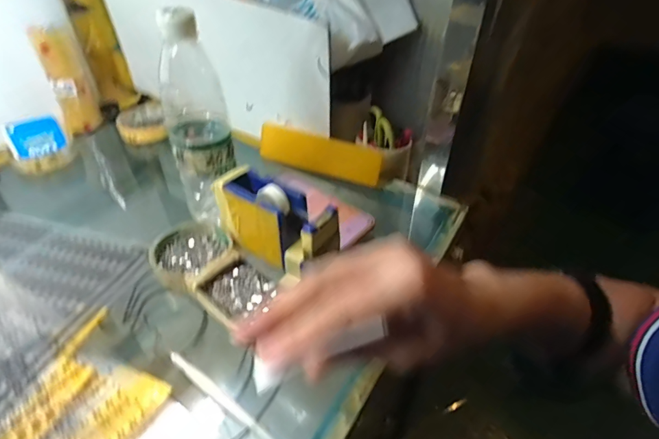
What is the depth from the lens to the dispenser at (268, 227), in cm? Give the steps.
Edges: (212, 187), (340, 248)
Real size across the line of sight ≈ 14.9 cm
Size in pixels = sqrt((340 - 212)^2 + (248 - 187)^2) = 142 px
Focal length ≈ 400 px
Distance from the camera = focal length * real size / size in pixels = 400 * 14.9 / 142 = 42.0 cm
